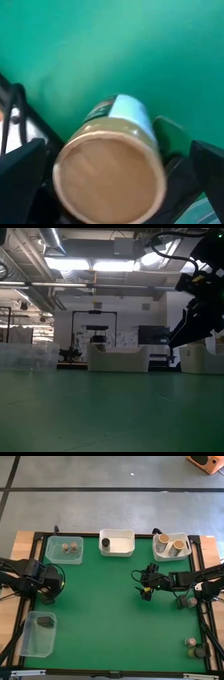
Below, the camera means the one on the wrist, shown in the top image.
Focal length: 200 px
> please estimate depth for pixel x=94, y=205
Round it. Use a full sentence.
Pixel x=94, y=205 is at a depth of 10cm.
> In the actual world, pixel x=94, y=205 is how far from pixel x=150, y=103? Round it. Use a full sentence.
A straight line from pixel x=94, y=205 to pixel x=150, y=103 would be 13cm long.
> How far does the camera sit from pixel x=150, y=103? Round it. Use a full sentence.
Pixel x=150, y=103 sits 21cm from the camera.
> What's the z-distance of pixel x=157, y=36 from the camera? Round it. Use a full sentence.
The scene depth at pixel x=157, y=36 is 19cm.
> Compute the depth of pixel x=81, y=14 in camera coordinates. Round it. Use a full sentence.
As far as I can tell, pixel x=81, y=14 is 19cm from the camera.
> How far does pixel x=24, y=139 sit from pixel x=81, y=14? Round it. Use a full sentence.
Taking depth into account, pixel x=81, y=14 and pixel x=24, y=139 are 13cm apart.
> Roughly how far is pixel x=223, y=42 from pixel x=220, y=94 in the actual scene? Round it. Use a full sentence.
Going straight from pixel x=223, y=42 to pixel x=220, y=94 covers 5cm.
